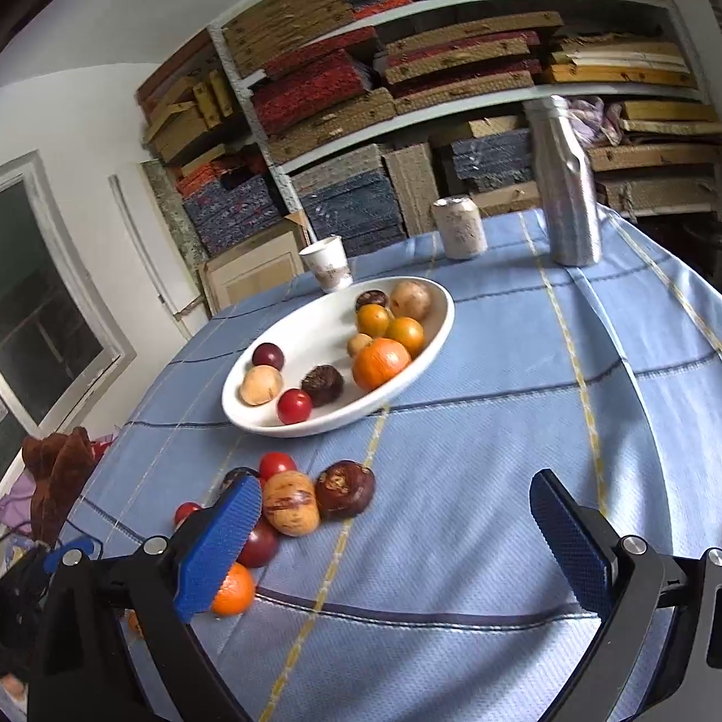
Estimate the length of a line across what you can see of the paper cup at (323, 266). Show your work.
Physical size ≈ 6.4 cm
Endpoints: (310, 271), (347, 258)
Size in pixels = √((347 - 310)² + (271 - 258)²) = 39 px
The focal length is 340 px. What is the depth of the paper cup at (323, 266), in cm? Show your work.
Depth = focal length × physical size / size in pixels = 340 × 6.4 / 39 = 55.8 cm
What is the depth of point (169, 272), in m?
1.34
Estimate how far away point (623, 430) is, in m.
0.17
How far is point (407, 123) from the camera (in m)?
1.01
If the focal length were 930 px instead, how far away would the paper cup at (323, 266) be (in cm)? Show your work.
Depth = focal length × physical size / size in pixels = 930 × 6.4 / 39 = 152.6 cm
